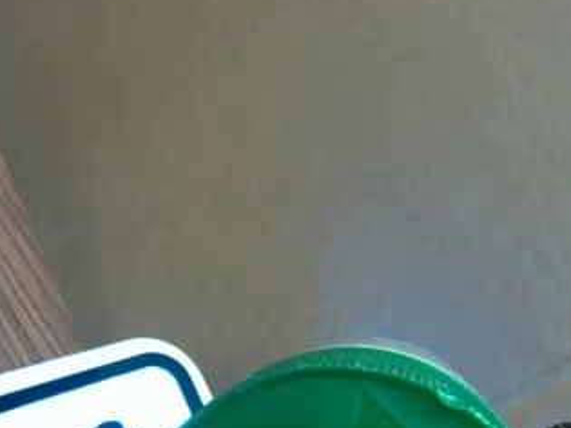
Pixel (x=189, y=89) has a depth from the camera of 12.9 inches.
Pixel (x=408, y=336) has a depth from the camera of 9.9 inches.
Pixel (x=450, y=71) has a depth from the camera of 9.9 inches.
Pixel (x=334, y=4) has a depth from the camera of 11.2 inches.
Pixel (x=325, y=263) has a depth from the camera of 10.9 inches.
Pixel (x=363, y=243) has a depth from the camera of 10.5 inches.
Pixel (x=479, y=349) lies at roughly 9.2 inches from the camera.
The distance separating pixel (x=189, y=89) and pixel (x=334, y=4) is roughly 3.6 inches.
